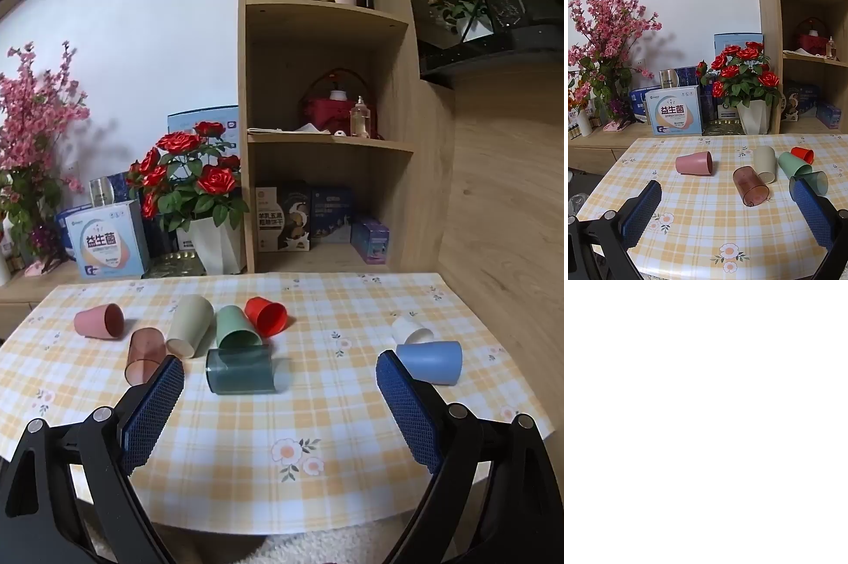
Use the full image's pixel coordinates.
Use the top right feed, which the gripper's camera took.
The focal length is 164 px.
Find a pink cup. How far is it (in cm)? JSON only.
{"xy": [693, 163], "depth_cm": 47.2}
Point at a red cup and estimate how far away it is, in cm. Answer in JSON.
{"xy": [802, 155], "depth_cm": 47.7}
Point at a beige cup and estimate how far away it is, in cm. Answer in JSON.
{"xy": [765, 164], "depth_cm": 45.1}
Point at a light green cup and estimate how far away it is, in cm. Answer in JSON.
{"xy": [793, 165], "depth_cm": 42.7}
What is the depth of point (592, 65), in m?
0.715
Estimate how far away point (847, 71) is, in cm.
63.9
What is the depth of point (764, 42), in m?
0.769
